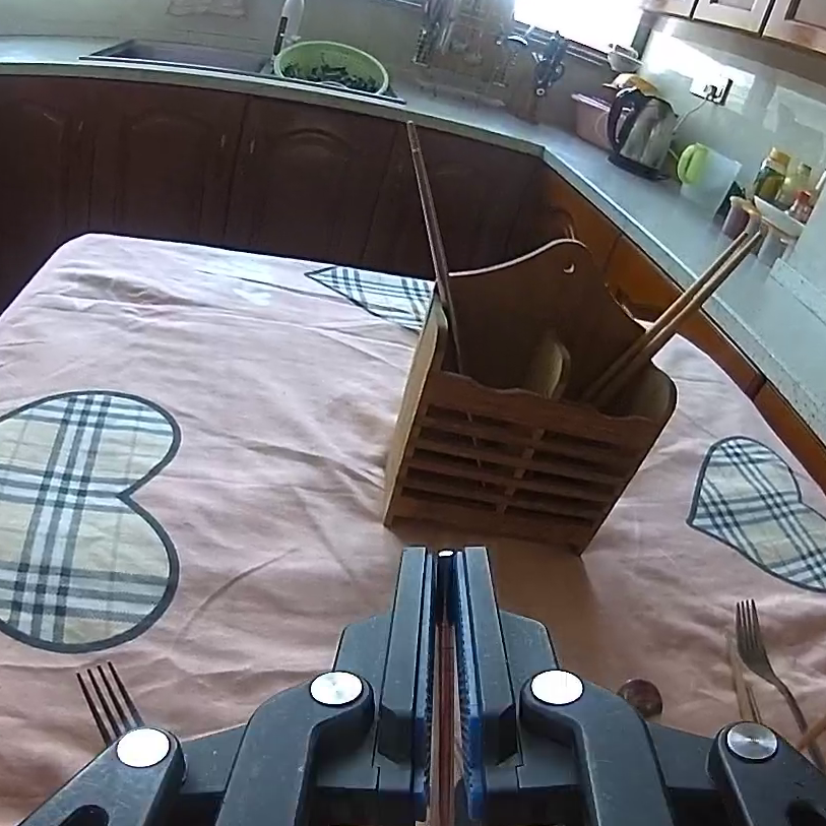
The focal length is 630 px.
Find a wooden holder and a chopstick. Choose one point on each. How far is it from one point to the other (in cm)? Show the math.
Wooden holder: pixel (493, 456), depth ≈ 36.0 cm
Chopstick: pixel (668, 323), depth ≈ 37.6 cm
Difference in the image plane ≈ 13.9 cm
Depth difference = 37.6 − 36.0 = 1.6 cm
Distance = √(difference in the image plane² + depth difference²) = √(13.9² + 1.6²) = 14.0 cm
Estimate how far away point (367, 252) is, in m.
1.518
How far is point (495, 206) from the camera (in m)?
1.503
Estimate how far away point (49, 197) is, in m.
1.226
